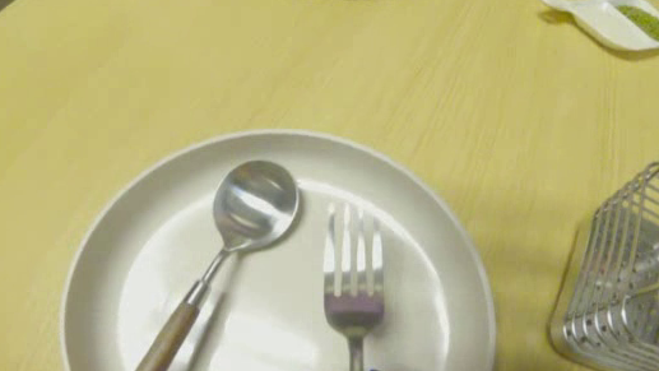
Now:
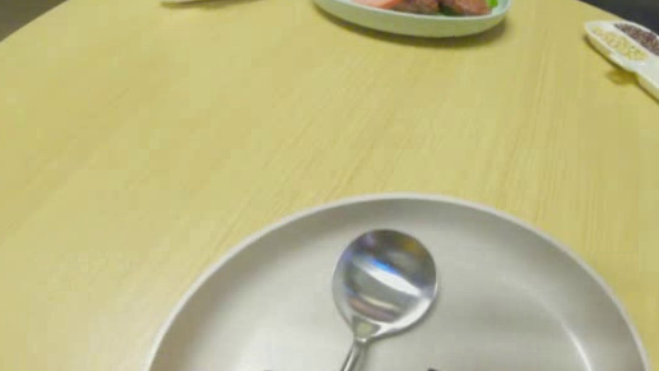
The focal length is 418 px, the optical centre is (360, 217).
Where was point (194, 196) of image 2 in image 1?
[126, 146]
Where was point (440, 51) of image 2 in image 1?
[360, 0]
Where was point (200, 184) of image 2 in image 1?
[132, 135]
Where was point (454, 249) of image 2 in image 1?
[321, 179]
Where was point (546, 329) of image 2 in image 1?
[400, 254]
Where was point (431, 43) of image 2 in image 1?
out of view
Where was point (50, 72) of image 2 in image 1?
[25, 49]
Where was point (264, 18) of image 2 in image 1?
out of view
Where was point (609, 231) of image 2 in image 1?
[498, 166]
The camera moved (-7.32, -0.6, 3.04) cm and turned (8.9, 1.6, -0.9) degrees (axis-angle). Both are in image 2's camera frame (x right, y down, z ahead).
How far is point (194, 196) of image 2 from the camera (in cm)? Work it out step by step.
Match in image 1: (126, 146)
Lens distortion: too large to triangulate
Depth by eye ≈ 22.1 cm
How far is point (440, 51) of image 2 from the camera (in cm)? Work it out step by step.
Match in image 1: (360, 0)
Lens distortion: too large to triangulate
Depth by eye ≈ 32.1 cm
